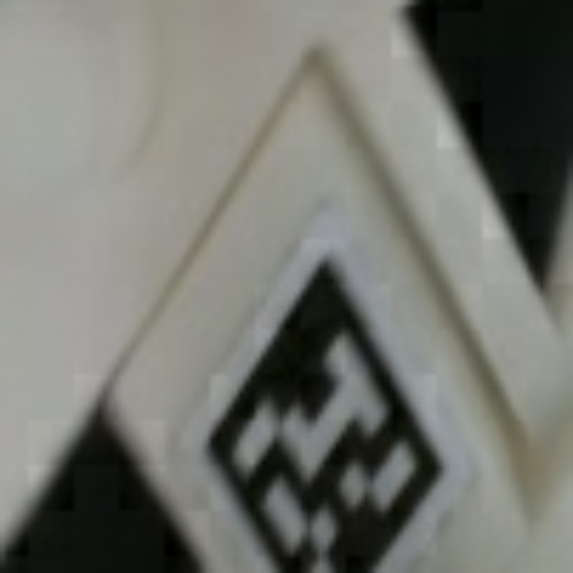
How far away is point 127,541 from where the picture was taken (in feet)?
0.654

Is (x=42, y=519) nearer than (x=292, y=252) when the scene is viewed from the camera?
No

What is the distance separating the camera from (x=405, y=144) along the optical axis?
0.333 feet

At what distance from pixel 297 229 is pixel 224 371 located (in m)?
0.012

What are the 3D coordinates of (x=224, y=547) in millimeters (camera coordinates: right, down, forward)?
(-7, 17, 102)

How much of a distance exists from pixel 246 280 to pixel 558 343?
3.7 cm

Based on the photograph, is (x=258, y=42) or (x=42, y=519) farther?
(x=42, y=519)

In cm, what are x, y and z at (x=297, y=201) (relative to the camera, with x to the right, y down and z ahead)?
(0.1, -0.5, 9.6)

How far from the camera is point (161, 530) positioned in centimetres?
19.9

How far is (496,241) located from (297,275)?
2.4 centimetres

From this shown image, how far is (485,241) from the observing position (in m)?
0.102

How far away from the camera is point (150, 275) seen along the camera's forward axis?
0.098 m

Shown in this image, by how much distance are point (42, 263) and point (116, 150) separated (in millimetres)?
17

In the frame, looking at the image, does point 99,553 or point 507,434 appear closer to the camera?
point 507,434

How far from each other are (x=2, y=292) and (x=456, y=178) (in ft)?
0.163

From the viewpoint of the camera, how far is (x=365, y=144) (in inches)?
3.98

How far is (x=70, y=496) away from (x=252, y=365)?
0.110 meters

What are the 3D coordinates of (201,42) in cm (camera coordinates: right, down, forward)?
(-0.8, -1.4, 9.4)

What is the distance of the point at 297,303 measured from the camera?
0.097m

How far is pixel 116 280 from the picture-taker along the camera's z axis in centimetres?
9.8

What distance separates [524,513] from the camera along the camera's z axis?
0.099m
